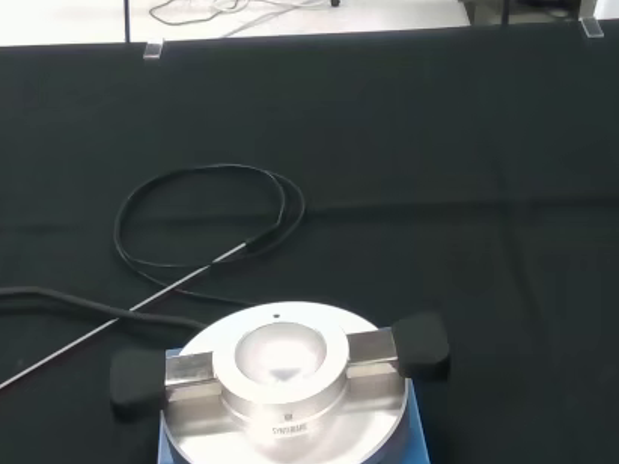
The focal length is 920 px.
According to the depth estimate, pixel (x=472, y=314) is 69.7 centimeters from the camera.
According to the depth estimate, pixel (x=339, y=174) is 84.8 centimeters from the camera.
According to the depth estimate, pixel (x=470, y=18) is 247.7 centimeters from the camera.
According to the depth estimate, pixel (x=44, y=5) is 271.5 centimeters from the camera.
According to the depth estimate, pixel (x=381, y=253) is 75.7 centimeters from the camera.
